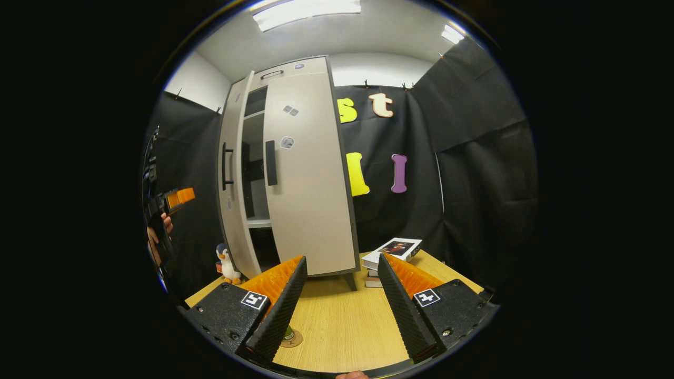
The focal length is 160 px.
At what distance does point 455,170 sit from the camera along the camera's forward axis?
0.754 metres

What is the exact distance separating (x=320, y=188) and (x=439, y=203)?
919mm

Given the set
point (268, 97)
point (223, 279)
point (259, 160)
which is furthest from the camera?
point (259, 160)

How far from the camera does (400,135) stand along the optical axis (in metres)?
0.886

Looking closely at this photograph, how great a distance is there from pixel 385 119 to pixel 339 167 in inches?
30.08

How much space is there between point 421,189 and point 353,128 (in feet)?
2.018

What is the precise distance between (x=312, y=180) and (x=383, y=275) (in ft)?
1.039

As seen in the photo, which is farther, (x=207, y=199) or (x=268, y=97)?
(x=207, y=199)

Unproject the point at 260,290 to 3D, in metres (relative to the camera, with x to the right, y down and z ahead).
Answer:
(-0.052, 0.068, 0.080)

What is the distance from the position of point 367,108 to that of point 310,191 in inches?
33.87

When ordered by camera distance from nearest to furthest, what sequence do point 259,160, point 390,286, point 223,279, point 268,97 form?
1. point 390,286
2. point 268,97
3. point 223,279
4. point 259,160

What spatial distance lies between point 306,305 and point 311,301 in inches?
1.04

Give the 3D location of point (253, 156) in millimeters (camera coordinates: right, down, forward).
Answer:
(-451, -280, 728)

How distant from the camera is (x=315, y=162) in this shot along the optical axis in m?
0.388

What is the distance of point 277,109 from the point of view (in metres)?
0.363

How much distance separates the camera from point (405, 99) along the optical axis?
85.5 centimetres

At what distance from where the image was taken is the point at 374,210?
3.056ft

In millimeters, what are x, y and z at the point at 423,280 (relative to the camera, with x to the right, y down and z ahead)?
(62, 64, 88)

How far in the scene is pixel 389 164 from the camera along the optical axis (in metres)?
0.909

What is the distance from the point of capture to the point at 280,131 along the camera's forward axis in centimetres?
37.2

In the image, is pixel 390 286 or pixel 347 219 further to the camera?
pixel 347 219

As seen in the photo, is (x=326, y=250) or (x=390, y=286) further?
(x=326, y=250)

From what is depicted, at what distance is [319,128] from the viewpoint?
0.381m
